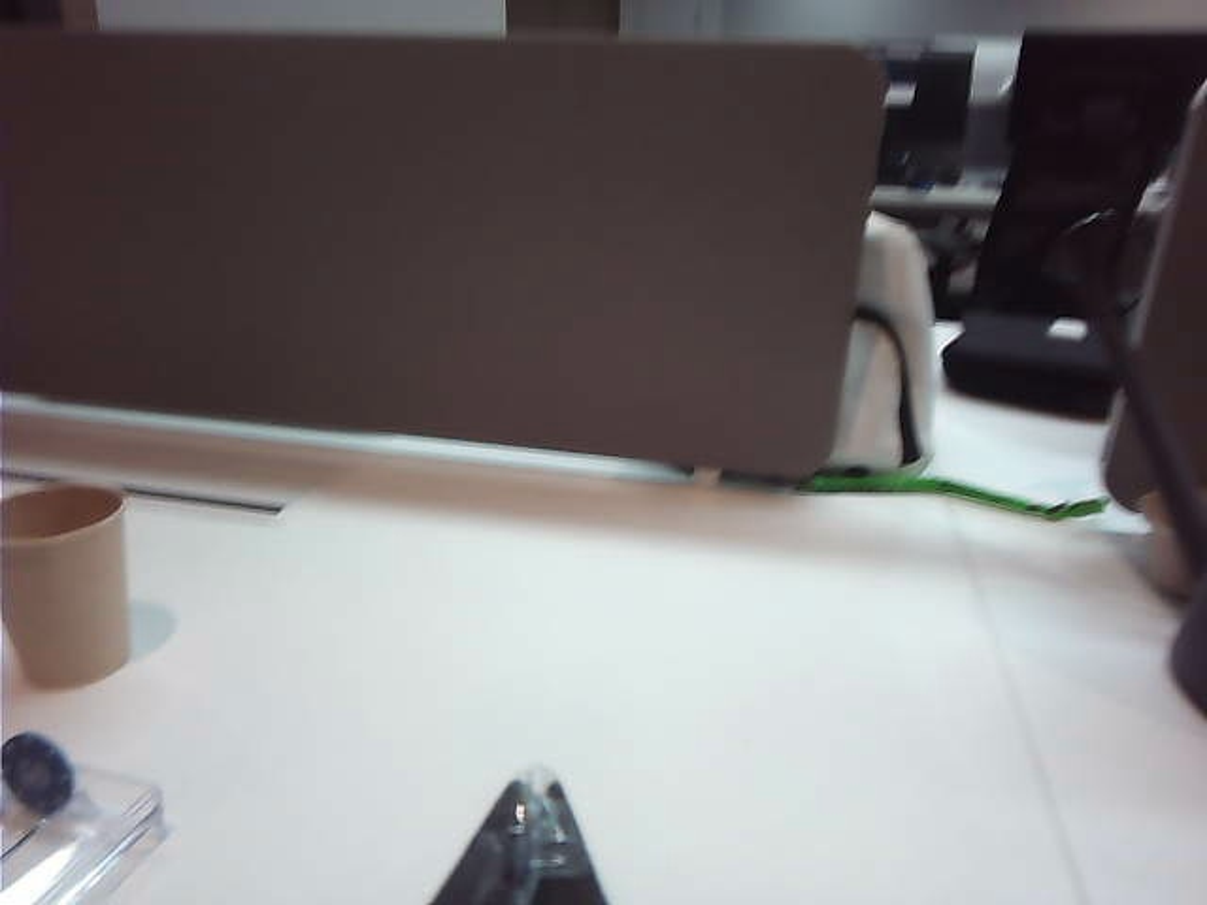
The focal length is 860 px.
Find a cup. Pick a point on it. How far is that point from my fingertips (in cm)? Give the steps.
Where the fingertips would meet: at (534, 783), depth ≈ 9.6 cm
Cup: at (65, 604), depth ≈ 44.0 cm
Forward = object depth - fingertip depth = 44.0 - 9.6 = 34.4 cm
Right of the fingertips ≈ -27.2 cm
Down from the fingertips ≈ 4.2 cm
Straight-line distance = sqrt(forward^2 + right^2 + down^2) = sqrt(34.4^2 + (-27.2)^2 + 4.2^2) = 44.1 cm
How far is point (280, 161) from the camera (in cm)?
68.1
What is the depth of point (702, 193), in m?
0.625
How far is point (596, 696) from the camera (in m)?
0.470
